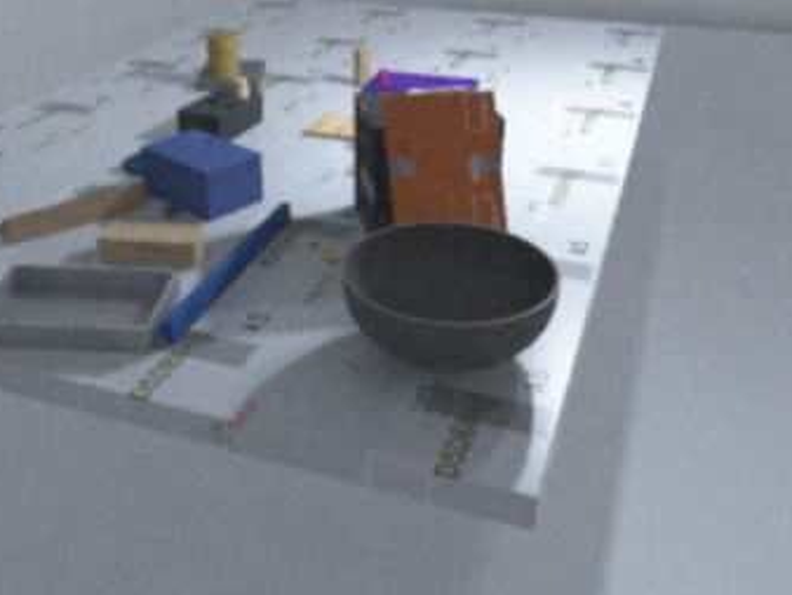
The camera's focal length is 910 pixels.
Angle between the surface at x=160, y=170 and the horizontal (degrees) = 89
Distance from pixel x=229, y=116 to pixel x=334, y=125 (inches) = 5.7
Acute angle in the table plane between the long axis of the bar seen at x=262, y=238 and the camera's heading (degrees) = 16
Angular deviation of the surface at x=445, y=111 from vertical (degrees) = 30
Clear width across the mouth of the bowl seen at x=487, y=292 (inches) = 6.6
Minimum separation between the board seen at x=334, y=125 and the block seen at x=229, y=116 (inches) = 3.0
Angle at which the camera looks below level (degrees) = 30
